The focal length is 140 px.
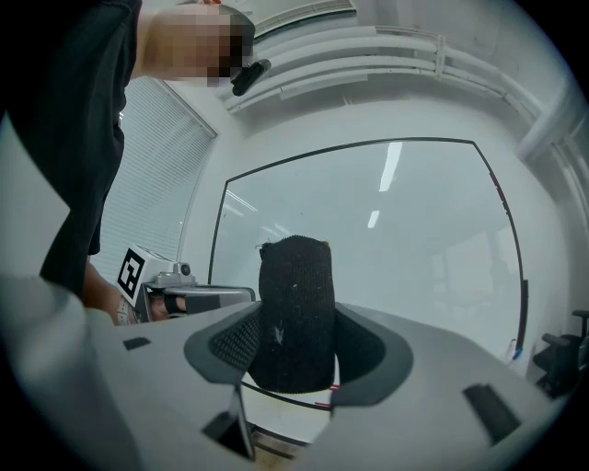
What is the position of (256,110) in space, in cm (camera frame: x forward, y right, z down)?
(158.3, -56.6, -179.6)

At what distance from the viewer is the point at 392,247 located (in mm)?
339

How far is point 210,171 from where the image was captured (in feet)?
3.293

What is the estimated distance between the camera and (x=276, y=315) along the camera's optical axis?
0.091 metres

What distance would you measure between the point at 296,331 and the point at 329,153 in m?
0.589

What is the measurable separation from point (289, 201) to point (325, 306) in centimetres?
44.9

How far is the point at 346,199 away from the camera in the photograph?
426 millimetres

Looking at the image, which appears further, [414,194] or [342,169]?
[342,169]

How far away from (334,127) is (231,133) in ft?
3.486

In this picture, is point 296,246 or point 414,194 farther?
point 414,194

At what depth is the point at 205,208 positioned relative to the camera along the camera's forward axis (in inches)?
37.46

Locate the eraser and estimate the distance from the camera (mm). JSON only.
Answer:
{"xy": [294, 312], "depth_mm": 88}

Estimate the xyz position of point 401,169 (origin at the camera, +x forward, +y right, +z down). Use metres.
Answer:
(0.380, 0.363, -0.221)

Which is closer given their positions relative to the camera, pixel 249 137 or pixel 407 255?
pixel 407 255

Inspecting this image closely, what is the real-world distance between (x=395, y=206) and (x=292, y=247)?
1.351ft

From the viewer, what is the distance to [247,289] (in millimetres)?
161

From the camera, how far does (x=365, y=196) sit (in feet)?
1.329

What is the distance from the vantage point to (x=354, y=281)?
353 mm
